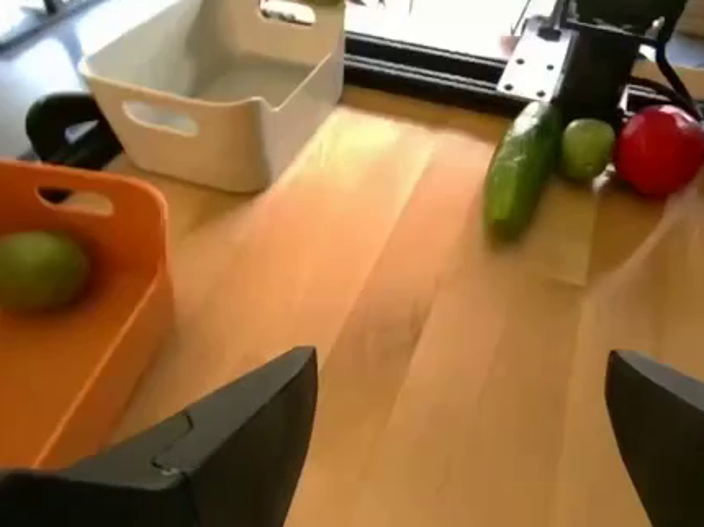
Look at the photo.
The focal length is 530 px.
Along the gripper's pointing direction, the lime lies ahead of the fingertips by 18.1 cm.
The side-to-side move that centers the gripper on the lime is 22.2 cm left.
